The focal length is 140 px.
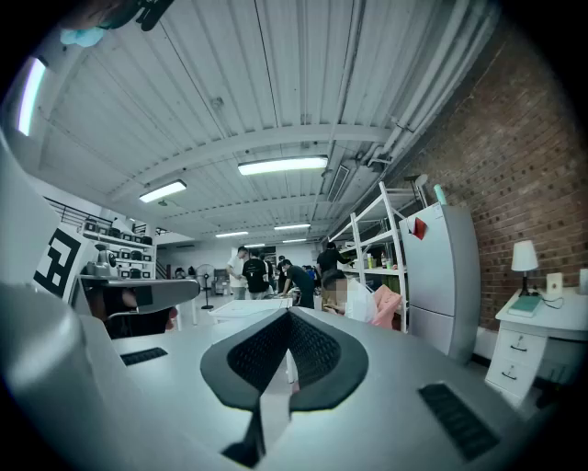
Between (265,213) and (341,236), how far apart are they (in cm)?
208.9

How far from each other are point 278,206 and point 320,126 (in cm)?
201.9

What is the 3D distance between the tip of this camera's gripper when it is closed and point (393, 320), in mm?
1704

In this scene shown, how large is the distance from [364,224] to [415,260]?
1.56 meters

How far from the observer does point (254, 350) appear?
0.07 meters

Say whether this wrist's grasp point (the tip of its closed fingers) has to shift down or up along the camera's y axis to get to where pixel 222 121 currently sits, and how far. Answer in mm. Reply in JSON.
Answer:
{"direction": "up", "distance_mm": 1416}

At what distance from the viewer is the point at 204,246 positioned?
13.096 feet

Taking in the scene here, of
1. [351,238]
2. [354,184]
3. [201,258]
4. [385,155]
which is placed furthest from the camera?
[201,258]

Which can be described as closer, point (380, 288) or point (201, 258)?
point (380, 288)

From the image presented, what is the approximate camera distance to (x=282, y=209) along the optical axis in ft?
12.18

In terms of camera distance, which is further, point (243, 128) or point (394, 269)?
point (243, 128)

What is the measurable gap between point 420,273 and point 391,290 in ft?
2.56

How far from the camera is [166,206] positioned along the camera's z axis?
8.578ft

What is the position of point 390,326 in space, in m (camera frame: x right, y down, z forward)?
(0.897, 0.804, 0.979)

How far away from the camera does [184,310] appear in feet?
9.71

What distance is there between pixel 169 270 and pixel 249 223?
10.710ft

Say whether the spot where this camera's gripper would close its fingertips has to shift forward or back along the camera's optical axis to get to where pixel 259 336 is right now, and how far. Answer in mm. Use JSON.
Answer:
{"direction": "back", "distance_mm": 34}

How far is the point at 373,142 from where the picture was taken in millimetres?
1581

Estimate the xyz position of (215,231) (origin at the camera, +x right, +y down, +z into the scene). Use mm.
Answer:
(-2452, -201, 4118)

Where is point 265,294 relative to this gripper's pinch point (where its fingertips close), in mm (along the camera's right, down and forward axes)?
(-471, 957, 2224)

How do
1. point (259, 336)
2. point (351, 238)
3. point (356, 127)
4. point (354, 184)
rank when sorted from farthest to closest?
point (351, 238)
point (354, 184)
point (356, 127)
point (259, 336)

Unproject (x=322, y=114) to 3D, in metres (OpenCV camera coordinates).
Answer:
(0.350, -1.443, 1.297)

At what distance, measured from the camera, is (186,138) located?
4.327ft

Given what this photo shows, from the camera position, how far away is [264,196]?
2994 millimetres

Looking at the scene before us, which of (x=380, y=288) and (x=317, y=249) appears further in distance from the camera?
(x=317, y=249)

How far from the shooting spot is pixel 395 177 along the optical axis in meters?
1.75

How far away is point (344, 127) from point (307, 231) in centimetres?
325.1
